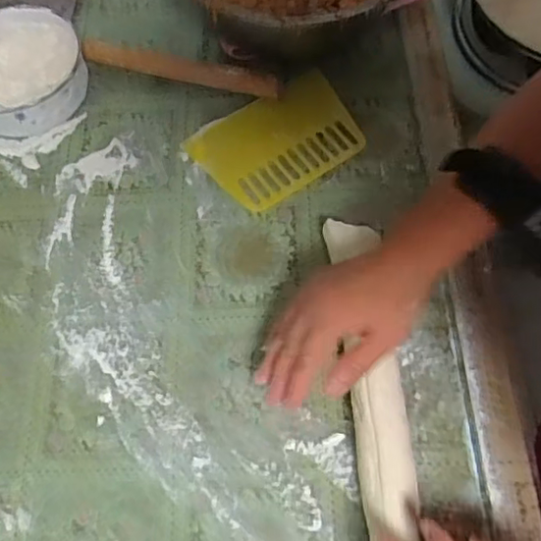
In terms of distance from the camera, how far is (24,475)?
49.1 cm

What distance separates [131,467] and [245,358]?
13.0cm

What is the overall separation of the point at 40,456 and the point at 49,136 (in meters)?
0.32

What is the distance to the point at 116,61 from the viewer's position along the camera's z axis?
62.7 cm

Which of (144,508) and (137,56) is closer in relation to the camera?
(144,508)

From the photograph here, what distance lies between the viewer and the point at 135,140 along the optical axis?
60.8cm

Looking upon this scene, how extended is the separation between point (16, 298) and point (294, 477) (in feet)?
0.98

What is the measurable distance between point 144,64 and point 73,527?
17.83 inches

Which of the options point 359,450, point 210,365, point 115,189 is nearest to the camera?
point 359,450

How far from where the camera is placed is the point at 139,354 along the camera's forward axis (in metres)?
0.52

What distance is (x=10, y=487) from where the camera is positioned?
486 mm

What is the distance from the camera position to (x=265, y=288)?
0.55m

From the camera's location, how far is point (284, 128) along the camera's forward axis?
0.61 m

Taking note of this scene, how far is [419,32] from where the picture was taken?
635 mm

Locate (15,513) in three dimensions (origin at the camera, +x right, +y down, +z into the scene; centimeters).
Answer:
(-20.7, 19.4, 47.8)

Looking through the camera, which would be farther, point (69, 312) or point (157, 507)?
point (69, 312)

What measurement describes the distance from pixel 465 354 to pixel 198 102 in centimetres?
36.6

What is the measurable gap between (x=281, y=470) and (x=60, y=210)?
323 mm

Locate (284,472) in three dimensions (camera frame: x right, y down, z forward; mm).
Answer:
(9, 160, 486)

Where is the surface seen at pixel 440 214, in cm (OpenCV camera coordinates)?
(12.3, -4.2, 44.4)

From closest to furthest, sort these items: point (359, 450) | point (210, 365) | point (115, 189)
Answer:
point (359, 450), point (210, 365), point (115, 189)

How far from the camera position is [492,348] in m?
0.53

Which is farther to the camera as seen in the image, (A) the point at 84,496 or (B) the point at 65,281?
(B) the point at 65,281
